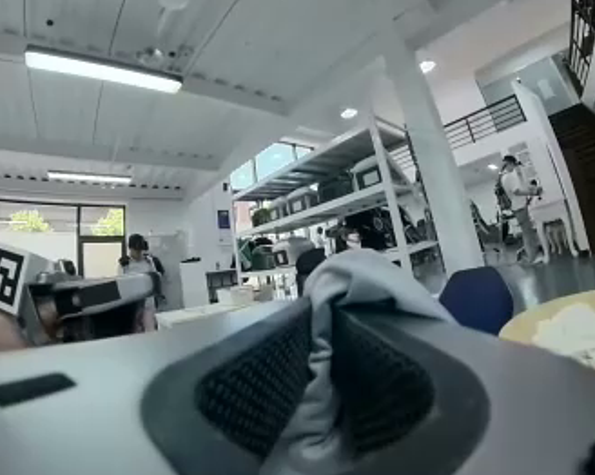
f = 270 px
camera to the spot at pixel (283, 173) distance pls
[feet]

7.7 feet

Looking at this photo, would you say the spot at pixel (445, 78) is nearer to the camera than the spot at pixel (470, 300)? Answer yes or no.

no

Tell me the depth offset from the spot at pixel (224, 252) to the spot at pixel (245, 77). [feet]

-13.0 feet

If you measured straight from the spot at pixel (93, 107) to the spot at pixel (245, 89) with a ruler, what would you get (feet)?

5.7 feet

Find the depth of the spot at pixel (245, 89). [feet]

8.7 feet

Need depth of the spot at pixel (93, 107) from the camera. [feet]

8.0 feet

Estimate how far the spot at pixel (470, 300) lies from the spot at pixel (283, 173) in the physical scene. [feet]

5.7 feet

